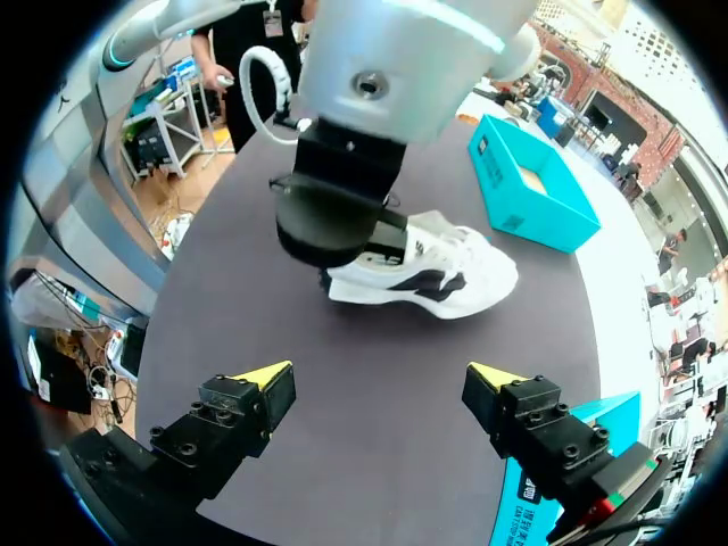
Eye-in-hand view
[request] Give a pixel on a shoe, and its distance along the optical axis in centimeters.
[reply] x=438, y=278, 27.4 centimetres
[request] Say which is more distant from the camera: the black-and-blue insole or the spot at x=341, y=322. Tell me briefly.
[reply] I can't spot any black-and-blue insole.
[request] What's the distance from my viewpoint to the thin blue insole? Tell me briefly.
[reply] I can't see the thin blue insole here.
